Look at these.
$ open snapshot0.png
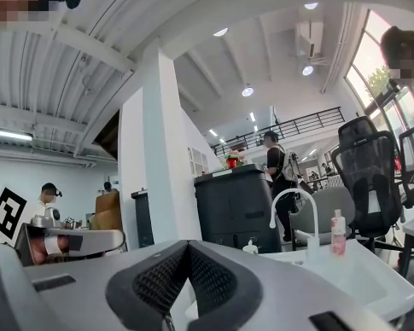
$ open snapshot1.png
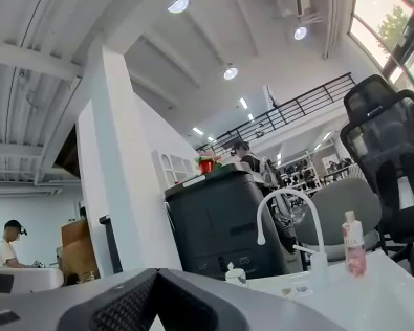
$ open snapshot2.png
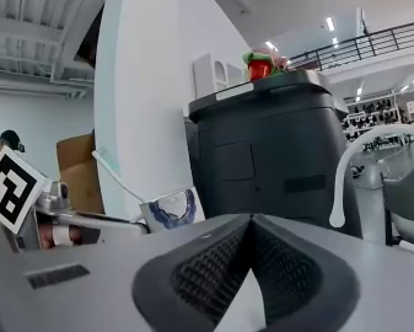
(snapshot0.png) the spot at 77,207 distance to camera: 8.0 feet
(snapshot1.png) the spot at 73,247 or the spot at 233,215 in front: The spot at 233,215
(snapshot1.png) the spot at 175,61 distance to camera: 15.1 feet
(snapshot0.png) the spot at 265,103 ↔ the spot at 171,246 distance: 22.1 feet
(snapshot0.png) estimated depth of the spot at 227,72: 15.1 feet
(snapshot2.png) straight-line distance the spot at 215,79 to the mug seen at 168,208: 6.4 feet
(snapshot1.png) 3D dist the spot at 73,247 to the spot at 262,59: 23.5 feet
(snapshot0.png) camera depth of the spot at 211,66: 13.9 feet
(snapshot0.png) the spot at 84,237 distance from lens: 0.3 feet
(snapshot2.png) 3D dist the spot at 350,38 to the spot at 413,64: 6.7 feet
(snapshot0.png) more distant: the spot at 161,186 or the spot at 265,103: The spot at 265,103
